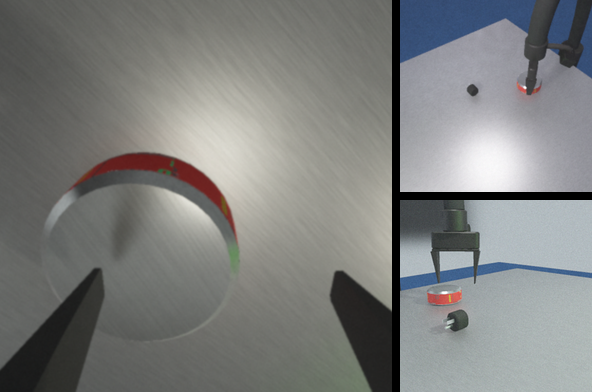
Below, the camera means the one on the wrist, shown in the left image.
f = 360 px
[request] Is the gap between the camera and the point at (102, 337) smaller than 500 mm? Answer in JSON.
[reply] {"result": true}
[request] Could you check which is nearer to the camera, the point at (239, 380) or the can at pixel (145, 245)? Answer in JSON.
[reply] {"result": "can at pixel (145, 245)"}
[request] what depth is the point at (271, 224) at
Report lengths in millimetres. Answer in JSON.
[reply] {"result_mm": 176}
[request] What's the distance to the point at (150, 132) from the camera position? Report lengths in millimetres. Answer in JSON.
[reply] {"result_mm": 161}
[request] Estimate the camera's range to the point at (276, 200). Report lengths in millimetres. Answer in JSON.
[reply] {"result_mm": 171}
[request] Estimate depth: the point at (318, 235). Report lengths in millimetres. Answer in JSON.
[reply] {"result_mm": 177}
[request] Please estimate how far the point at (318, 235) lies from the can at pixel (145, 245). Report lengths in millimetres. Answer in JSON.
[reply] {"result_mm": 89}
